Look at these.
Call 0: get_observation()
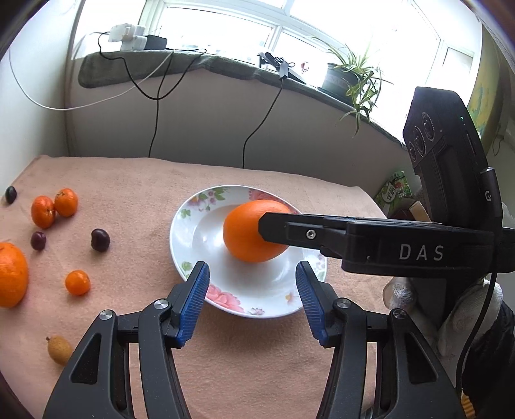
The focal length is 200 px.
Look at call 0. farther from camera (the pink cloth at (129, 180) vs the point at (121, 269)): The pink cloth at (129, 180).
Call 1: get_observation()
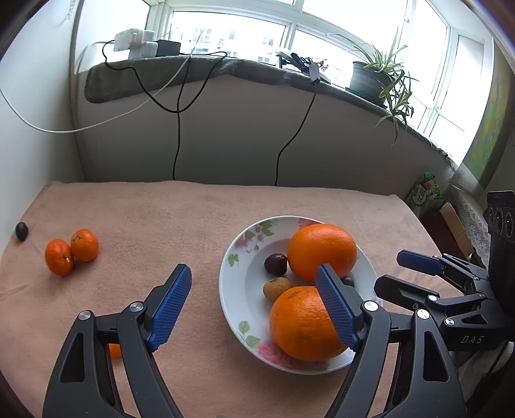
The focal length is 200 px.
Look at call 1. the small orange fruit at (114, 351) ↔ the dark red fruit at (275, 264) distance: 0.18 m.
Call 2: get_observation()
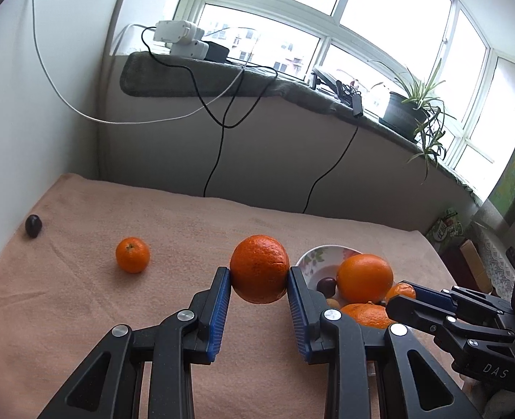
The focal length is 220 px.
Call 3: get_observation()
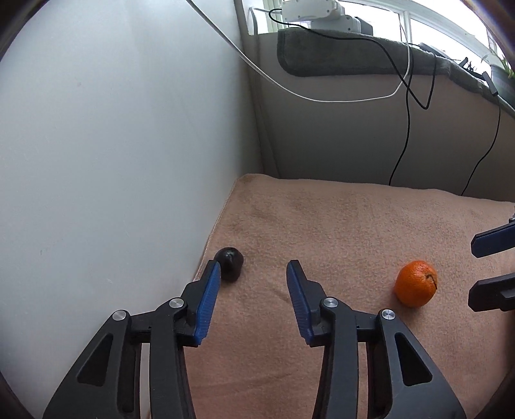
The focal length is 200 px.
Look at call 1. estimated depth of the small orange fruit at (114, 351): 0.10 m.
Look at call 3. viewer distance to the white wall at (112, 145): 0.07 m.
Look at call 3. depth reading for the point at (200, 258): 0.17 m.
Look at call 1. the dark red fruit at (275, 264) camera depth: 0.20 m.
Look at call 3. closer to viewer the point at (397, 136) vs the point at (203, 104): The point at (203, 104).
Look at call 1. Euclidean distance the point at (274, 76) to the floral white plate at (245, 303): 0.39 m.
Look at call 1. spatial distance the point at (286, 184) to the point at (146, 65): 0.43 m.
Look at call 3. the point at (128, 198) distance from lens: 0.09 m.
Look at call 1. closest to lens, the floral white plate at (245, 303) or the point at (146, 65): The floral white plate at (245, 303).
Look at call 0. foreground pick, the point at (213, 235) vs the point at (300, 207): The point at (213, 235).
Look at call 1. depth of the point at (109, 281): 0.16 m.
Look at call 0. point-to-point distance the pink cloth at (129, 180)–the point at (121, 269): 0.15 m.
